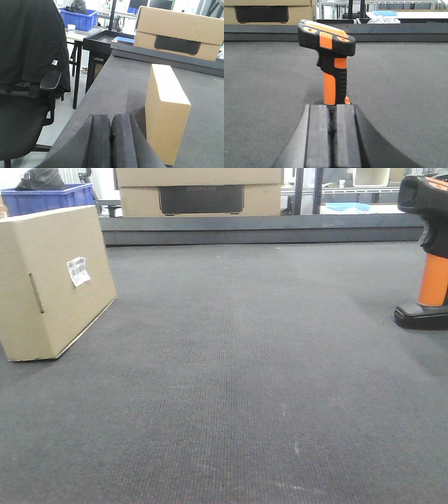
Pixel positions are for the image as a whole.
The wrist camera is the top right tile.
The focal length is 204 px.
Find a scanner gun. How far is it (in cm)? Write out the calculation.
Location: (330, 60)
Endpoints: (326, 24), (326, 104)
Size in the image = 104 - 24 = 80 px
Physical size ≈ 14.7 cm
Distance = focal length × physical size / size in the image = 204 × 14.7 / 80 = 37.5 cm
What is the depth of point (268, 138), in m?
0.343
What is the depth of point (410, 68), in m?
0.647
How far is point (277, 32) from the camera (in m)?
0.983
